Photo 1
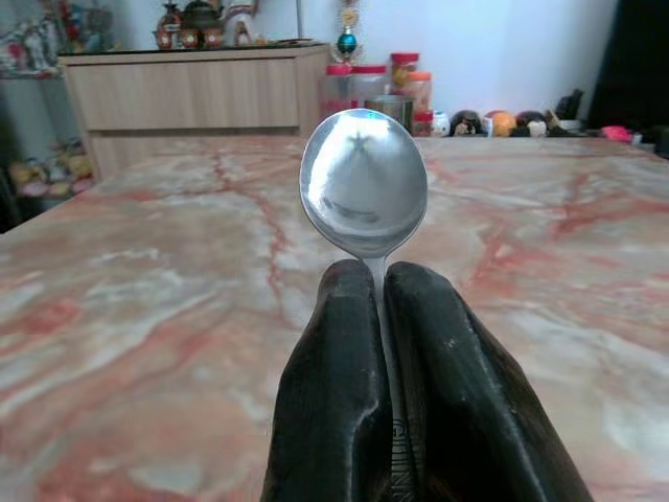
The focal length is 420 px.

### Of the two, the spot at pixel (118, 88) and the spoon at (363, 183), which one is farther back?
spot at pixel (118, 88)

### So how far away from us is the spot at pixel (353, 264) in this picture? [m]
0.102

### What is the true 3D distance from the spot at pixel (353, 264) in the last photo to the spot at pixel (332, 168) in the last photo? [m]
0.038

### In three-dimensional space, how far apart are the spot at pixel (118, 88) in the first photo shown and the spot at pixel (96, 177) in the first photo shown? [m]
0.231

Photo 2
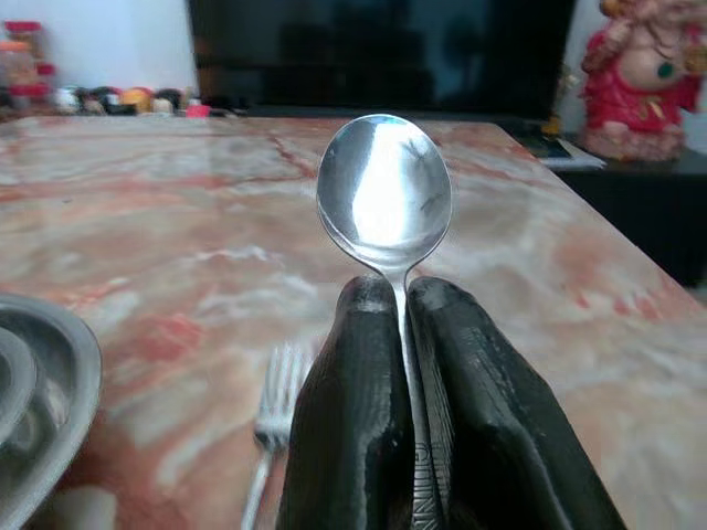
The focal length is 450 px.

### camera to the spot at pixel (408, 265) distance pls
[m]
0.123

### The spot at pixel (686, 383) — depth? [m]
0.223

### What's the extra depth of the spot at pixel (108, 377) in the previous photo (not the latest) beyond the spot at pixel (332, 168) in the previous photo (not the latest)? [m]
0.123

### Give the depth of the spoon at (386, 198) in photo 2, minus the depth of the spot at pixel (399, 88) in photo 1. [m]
-1.156

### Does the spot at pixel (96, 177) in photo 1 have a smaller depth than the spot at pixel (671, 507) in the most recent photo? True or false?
false

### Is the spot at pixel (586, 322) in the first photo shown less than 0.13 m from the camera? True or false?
false

